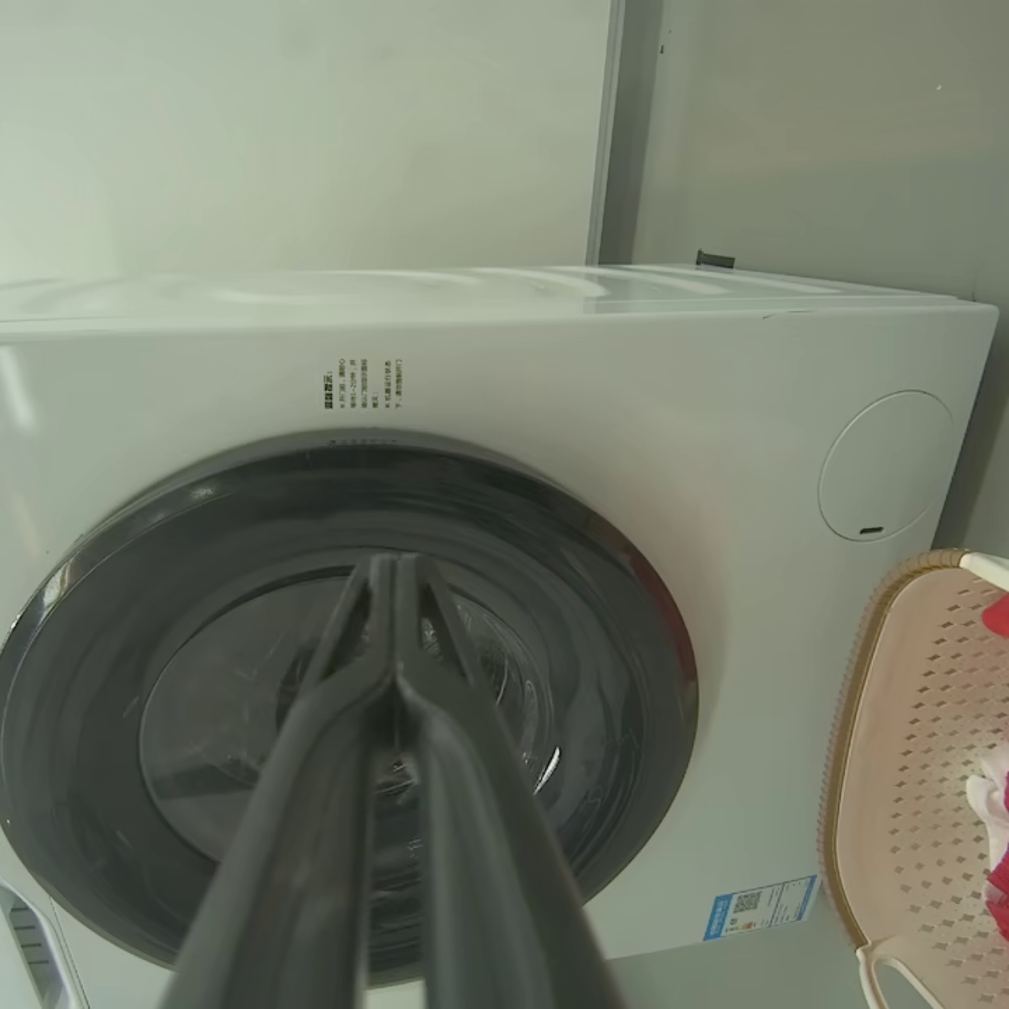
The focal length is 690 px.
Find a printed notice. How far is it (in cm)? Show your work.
Location: (360, 380)
Edges: (321, 383), (404, 383)
Span in the image = 404 - 321 = 83 px
Real span ≈ 4.8 cm
Distance from the camera = focal length * real span / span in the image = 690 * 4.8 / 83 = 39.9 cm
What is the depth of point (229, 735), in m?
0.508
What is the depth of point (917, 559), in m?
0.371
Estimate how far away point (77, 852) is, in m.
0.479
